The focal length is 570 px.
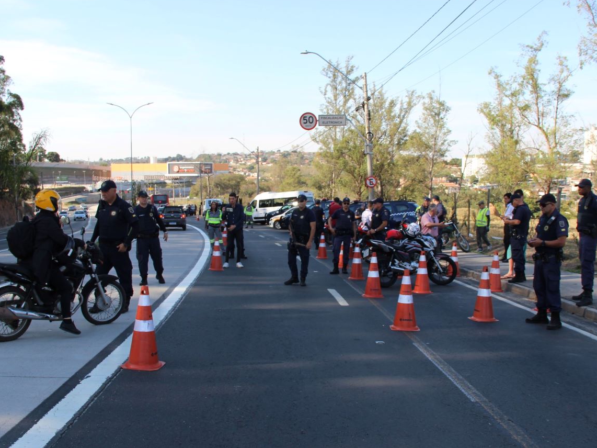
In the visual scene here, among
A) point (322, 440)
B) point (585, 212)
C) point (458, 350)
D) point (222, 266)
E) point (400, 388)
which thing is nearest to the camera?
point (322, 440)

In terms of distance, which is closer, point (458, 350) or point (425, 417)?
point (425, 417)

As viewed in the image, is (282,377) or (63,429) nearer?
(63,429)

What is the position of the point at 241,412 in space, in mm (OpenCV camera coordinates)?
(-479, 1590, 4810)

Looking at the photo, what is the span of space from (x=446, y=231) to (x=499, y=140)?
36.9 ft

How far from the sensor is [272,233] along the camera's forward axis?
3337 centimetres

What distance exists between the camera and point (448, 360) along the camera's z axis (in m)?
6.49

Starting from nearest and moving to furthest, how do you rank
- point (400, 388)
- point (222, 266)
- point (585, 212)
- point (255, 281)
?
1. point (400, 388)
2. point (585, 212)
3. point (255, 281)
4. point (222, 266)

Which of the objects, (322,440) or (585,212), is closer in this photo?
(322,440)

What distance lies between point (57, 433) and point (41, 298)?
10.1ft

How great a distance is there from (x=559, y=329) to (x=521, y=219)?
459 centimetres

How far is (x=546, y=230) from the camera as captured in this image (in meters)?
8.38

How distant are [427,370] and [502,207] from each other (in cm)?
3037

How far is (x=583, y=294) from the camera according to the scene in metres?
9.46

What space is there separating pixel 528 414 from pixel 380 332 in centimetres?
306

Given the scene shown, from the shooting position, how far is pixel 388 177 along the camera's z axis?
129 ft

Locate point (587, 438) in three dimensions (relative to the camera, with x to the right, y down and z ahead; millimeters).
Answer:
(2225, 1646, 4400)

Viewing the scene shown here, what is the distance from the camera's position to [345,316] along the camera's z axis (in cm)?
886

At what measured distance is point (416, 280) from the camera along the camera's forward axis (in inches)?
448

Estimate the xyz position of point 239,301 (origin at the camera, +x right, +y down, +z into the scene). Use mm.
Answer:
(-1053, 1380, 10192)

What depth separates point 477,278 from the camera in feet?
46.4

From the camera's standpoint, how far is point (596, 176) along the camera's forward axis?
22662mm

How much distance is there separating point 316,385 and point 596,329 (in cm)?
505
